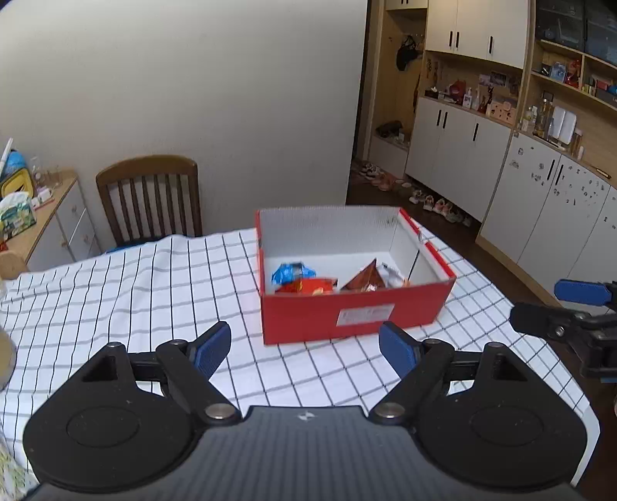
Depth estimate for the spot at (373,59), please. (Unit: meters) Number only.
Answer:
2.41
Where along the depth axis is the spot at (467,131), counting from the camera (meters)? Number only.
Answer:
1.81
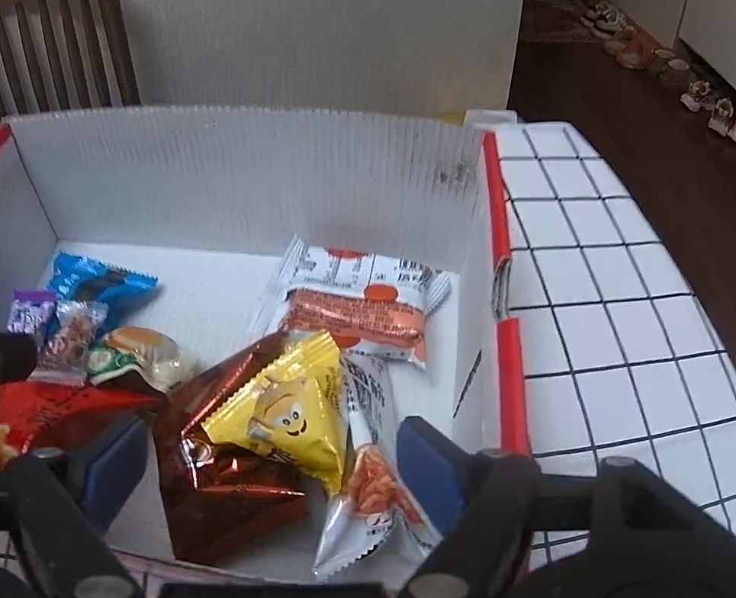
Depth estimate for the spot at (1,419), please. (Unit: meters) Number only.
Answer:
0.20
Where along the depth axis is the spot at (15,152), counting from the camera (meters)? Number only.
Answer:
0.28
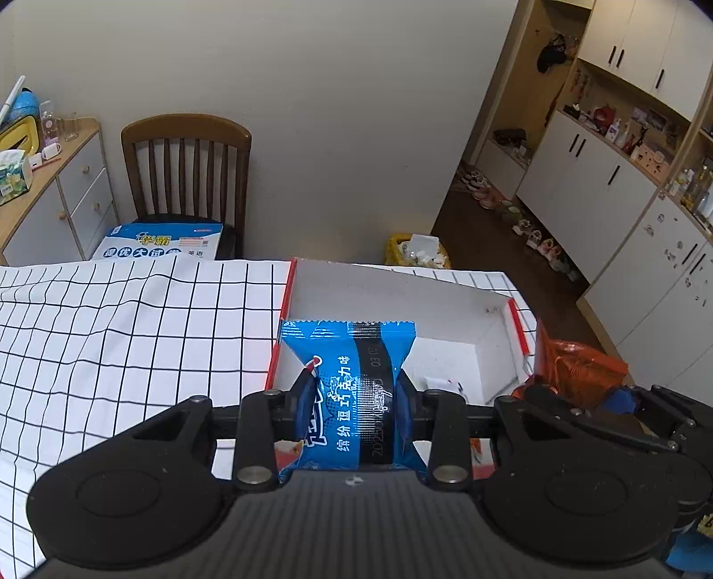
Depth estimate for the spot at (391,260), please. (Unit: meters) Number only.
Answer:
1.33
Where along the depth axis is the spot at (199,286), counting from the camera (meters)? Number only.
Answer:
0.43
